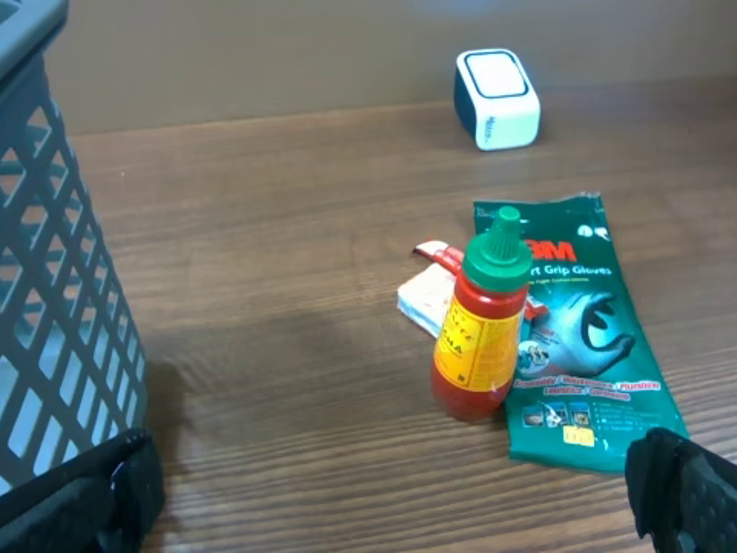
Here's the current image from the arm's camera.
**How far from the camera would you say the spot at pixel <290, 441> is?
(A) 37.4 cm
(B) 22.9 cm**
A

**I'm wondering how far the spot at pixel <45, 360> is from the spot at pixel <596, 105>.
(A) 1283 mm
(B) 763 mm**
B

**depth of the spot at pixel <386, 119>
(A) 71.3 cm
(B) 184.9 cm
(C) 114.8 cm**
A

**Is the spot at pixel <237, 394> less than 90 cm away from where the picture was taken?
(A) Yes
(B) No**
A

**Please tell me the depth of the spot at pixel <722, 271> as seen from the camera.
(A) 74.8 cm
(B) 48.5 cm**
B

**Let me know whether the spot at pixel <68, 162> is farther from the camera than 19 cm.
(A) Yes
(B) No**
A

